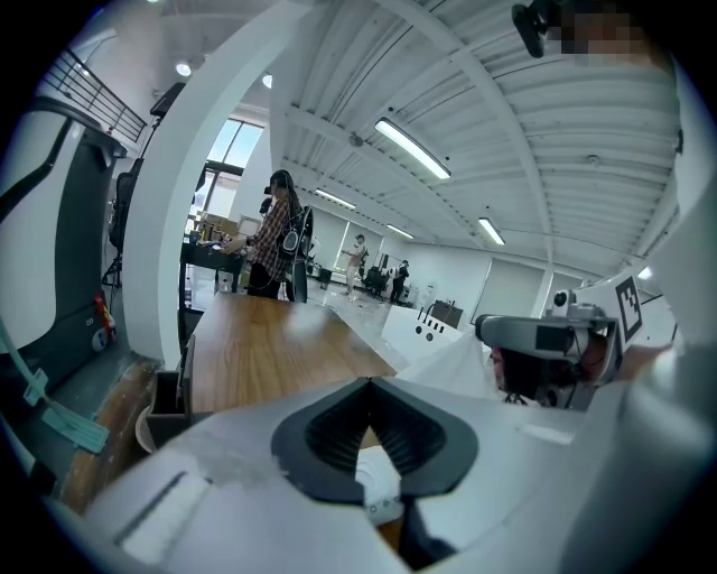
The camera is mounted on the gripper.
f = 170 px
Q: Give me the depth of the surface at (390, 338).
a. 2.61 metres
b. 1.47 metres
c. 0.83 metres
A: a
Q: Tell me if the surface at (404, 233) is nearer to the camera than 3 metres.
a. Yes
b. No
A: b
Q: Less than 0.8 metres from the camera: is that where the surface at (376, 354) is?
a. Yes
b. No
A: a
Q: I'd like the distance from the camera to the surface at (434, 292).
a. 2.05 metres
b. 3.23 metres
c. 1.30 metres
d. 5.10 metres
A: d
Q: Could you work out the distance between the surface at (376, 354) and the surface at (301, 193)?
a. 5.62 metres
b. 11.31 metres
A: a
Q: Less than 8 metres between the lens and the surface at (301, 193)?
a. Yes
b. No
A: a
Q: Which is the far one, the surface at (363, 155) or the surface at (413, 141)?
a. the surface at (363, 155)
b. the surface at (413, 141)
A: a
